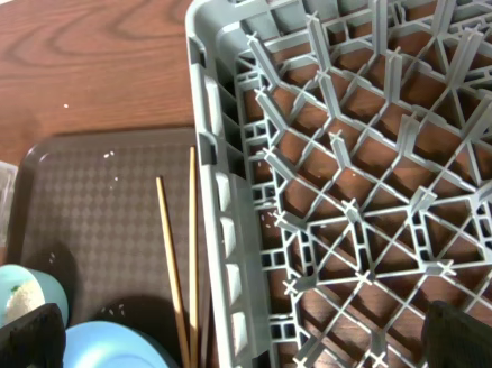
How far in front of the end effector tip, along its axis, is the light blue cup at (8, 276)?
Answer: about 28.3 centimeters
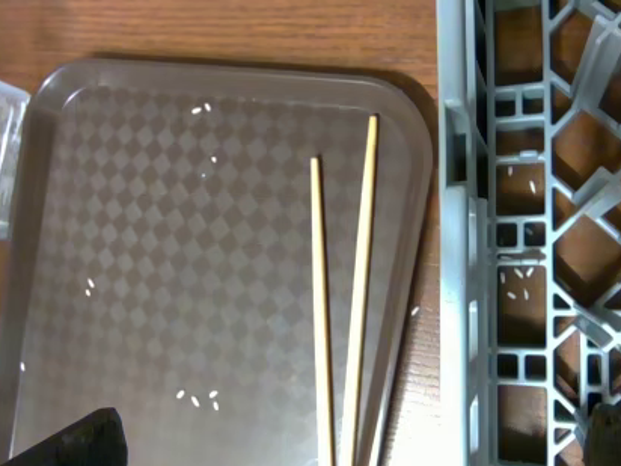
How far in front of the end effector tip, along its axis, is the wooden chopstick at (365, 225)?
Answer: about 19.6 centimeters
